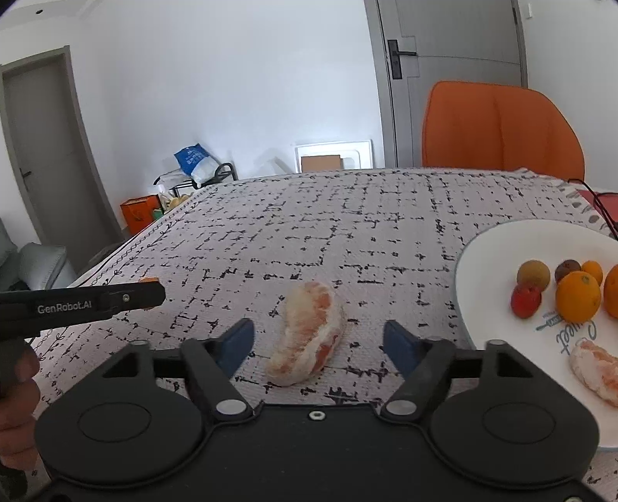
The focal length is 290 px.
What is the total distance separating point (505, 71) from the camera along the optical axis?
1.086 meters

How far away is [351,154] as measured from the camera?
163.8 centimetres

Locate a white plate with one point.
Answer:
(487, 255)

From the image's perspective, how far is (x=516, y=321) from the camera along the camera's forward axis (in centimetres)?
15.7

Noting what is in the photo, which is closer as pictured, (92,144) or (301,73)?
(301,73)

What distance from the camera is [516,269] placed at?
7.25 inches

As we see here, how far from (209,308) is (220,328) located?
0.032m

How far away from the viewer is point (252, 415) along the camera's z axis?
0.054 meters

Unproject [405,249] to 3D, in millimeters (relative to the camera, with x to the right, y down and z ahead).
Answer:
(90, -2, 259)

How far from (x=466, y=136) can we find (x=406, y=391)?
694 mm

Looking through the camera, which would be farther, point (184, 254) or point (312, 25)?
point (312, 25)

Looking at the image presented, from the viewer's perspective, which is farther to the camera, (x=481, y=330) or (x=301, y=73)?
(x=301, y=73)

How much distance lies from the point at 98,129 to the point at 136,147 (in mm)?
549

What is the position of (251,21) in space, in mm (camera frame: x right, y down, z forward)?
(-359, -1388, 1318)

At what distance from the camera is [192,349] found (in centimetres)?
8.5

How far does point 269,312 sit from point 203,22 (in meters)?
2.027

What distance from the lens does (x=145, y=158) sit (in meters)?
2.040

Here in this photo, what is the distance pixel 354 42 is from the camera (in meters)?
1.279
